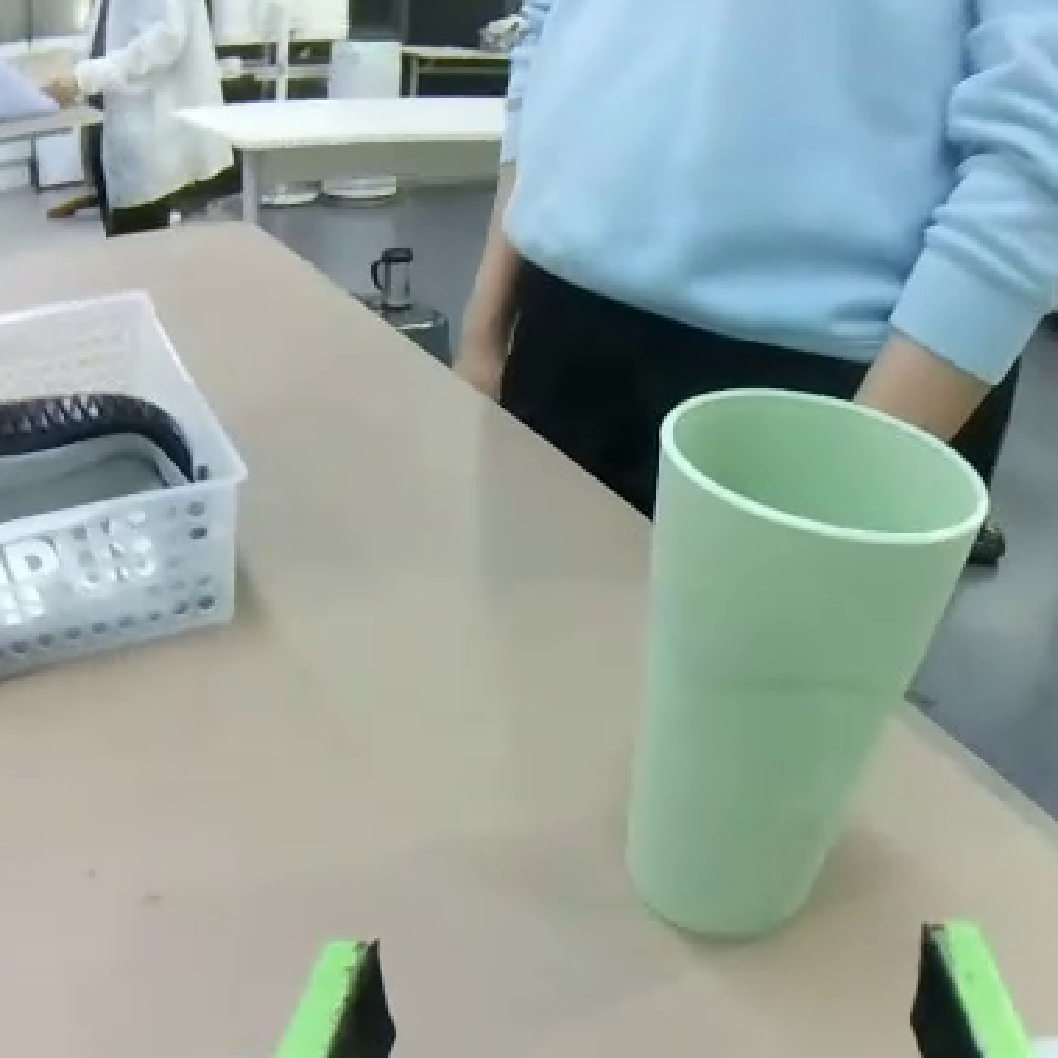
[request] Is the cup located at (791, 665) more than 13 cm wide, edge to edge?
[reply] no
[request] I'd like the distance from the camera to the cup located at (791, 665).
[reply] Somewhere near 24.6 cm.
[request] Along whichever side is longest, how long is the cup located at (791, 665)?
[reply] 16.5 cm or so.
